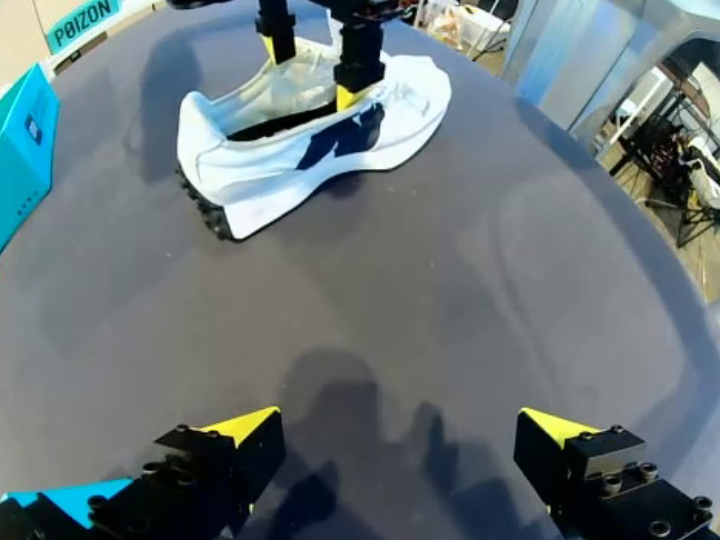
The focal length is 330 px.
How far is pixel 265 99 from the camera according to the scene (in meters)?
0.25

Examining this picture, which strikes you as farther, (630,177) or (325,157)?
(630,177)

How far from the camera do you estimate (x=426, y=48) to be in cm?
42.8

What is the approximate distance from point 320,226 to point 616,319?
30.7 centimetres

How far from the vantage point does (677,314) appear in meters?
0.26

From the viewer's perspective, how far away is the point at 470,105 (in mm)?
367

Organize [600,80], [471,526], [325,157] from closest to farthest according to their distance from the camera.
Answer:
[471,526], [325,157], [600,80]

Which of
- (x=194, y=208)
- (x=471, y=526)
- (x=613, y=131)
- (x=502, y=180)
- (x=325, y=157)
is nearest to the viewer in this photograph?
(x=471, y=526)

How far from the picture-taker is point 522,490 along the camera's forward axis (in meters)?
0.19

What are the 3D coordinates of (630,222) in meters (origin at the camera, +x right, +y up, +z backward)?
(0.343, 0.069, -0.309)

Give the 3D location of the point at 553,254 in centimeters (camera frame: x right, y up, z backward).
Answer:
(18.9, 1.8, -28.0)

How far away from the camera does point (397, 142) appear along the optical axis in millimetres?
293

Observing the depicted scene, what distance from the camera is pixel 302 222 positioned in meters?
0.28

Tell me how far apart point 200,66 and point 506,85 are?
47.6cm

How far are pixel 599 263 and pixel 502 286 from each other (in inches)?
5.26

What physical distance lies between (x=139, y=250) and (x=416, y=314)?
0.882ft

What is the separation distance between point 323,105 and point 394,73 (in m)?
0.07

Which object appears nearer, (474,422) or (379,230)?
(474,422)

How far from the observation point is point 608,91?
0.50 meters

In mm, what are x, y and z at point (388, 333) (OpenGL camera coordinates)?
(21, -48, -244)

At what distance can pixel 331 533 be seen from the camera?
17.9 cm

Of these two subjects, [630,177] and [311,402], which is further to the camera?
[630,177]

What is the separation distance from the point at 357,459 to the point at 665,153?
2.46 meters
